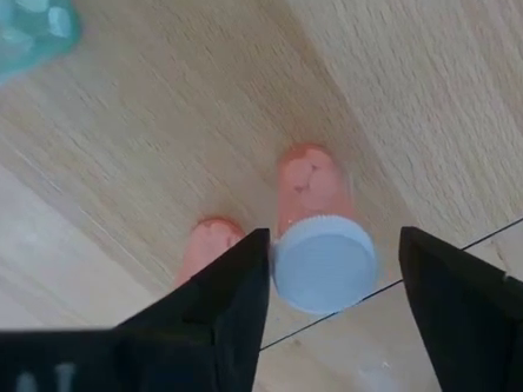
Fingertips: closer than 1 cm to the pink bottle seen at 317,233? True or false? False.
